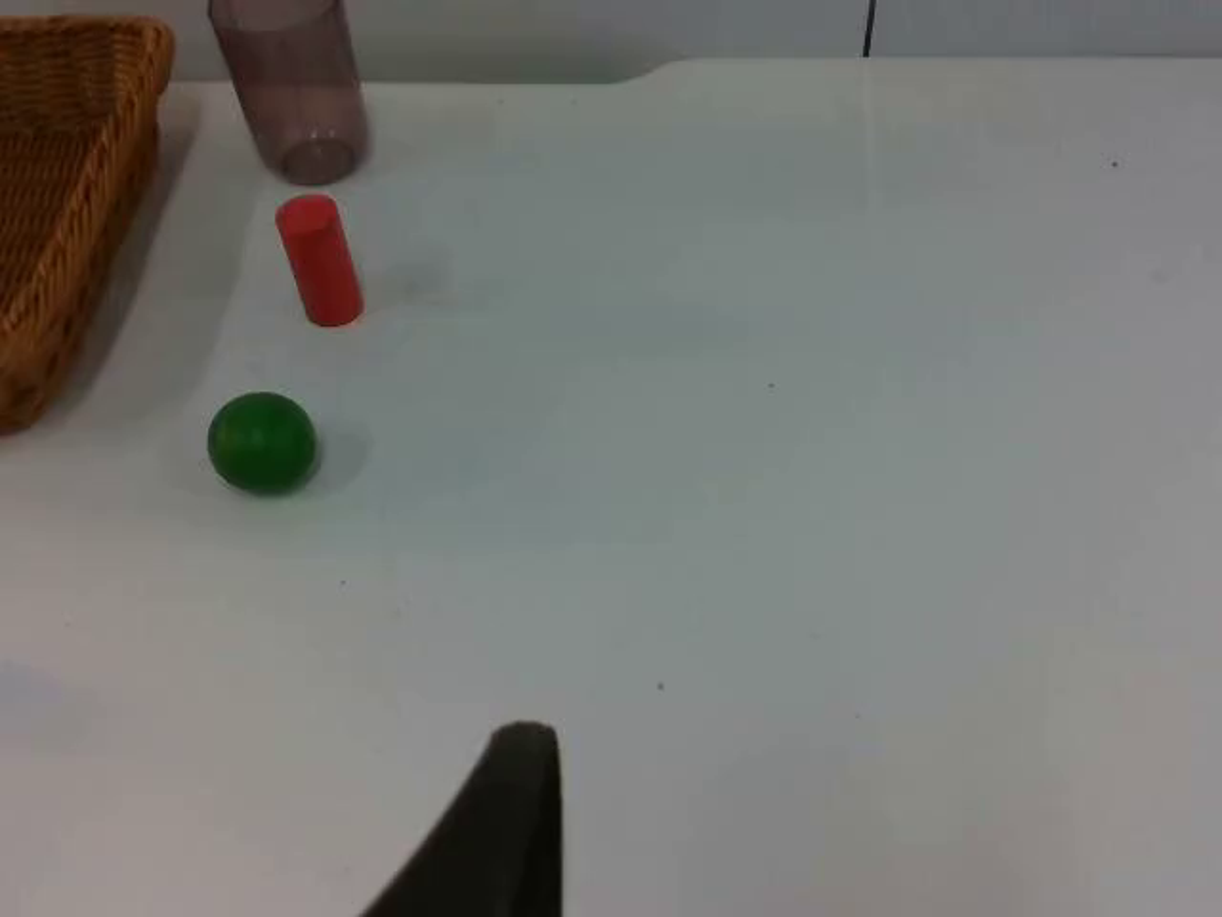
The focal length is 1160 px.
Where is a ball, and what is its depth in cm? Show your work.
Location: (260, 438)
Opposite edges: (209, 443), (316, 443)
Size in pixels = 316 - 209 = 107 px
Real size ~ 4.3 cm
Distance = focal length * real size / size in pixels = 1160 * 4.3 / 107 = 46.6 cm
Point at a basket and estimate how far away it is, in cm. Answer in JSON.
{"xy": [83, 77], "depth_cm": 67.6}
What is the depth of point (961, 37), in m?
0.728
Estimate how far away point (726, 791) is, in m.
0.416
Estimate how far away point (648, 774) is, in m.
0.421
